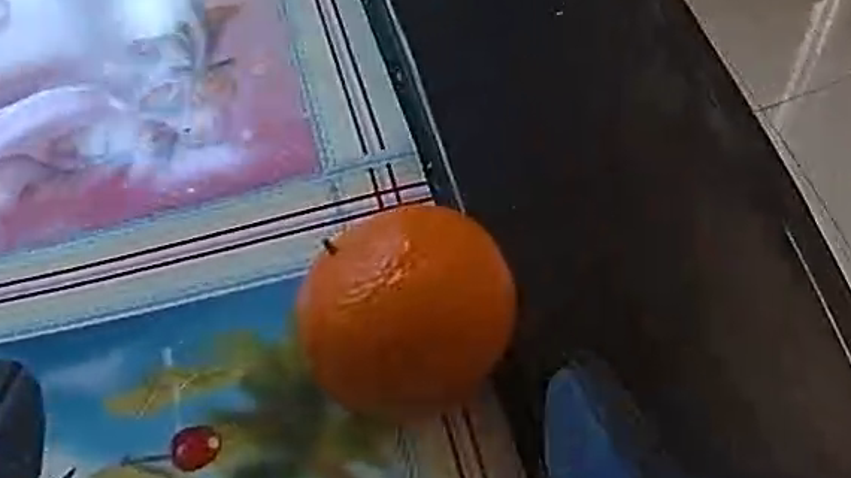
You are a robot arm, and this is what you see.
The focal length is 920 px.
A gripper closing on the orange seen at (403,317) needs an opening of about 3.4 cm.
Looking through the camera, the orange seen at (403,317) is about 13.2 cm away.
